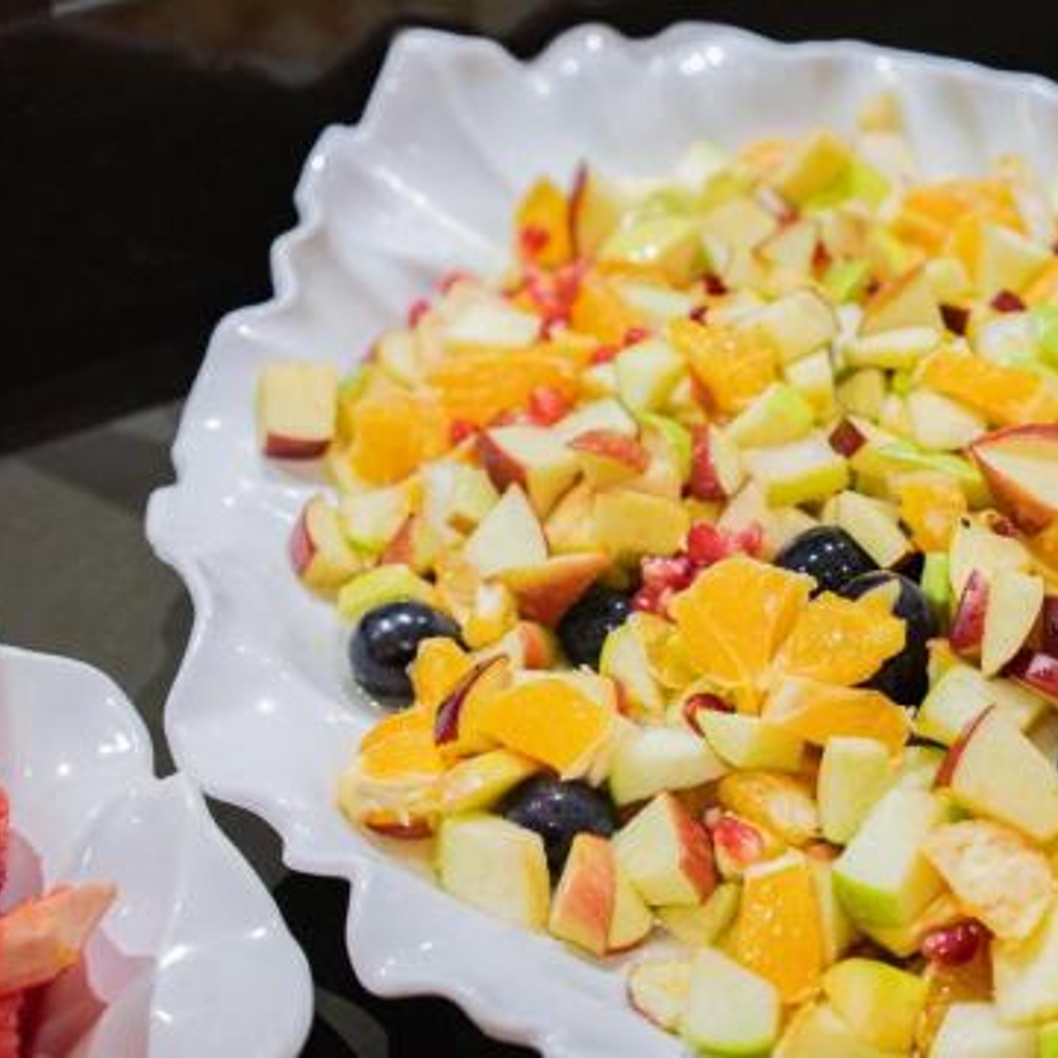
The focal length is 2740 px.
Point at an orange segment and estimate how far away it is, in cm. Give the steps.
Location: (836, 712)
Edges: (768, 703), (909, 727)
Apparent size = sqrt((909 - 768)^2 + (727 - 703)^2) = 143 px
Real size ≈ 2.8 cm
Depth = focal length * real size / apparent size = 2740 * 2.8 / 143 = 53.7 cm
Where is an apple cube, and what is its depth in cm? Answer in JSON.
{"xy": [1009, 780], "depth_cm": 51.7}
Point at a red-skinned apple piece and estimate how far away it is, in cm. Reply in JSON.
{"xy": [1035, 471], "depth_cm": 56.8}
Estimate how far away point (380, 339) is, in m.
0.640
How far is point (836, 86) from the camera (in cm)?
70.4
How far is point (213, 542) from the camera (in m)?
0.575
